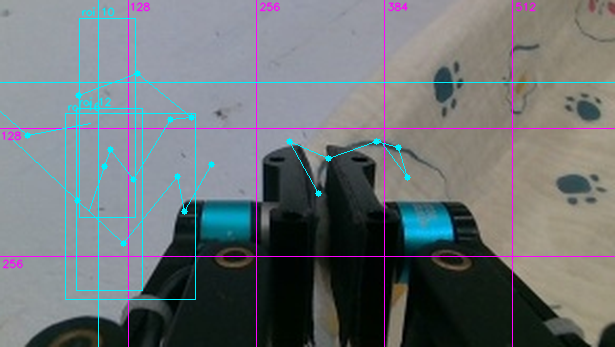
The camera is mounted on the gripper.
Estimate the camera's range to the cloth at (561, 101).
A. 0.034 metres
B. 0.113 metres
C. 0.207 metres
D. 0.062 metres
C
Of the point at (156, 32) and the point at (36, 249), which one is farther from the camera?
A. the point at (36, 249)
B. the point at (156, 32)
B
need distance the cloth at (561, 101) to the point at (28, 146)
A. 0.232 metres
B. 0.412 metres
A
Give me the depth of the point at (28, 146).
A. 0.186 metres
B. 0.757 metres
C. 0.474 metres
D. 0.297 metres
A
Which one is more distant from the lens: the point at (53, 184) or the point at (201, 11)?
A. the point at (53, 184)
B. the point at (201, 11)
B
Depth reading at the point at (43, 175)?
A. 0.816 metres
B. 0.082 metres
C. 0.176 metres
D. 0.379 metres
C
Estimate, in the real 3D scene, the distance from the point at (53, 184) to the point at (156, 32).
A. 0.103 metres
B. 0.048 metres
A
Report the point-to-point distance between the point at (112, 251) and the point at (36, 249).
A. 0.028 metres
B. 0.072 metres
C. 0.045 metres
A
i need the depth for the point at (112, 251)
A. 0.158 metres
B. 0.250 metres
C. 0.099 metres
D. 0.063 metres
A
